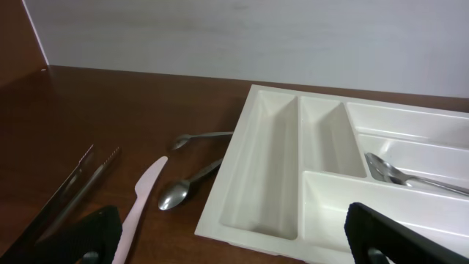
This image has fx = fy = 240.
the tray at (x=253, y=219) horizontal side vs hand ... right
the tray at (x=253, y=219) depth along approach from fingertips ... 5.3 in
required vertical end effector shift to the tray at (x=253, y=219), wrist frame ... down by 5.6 in
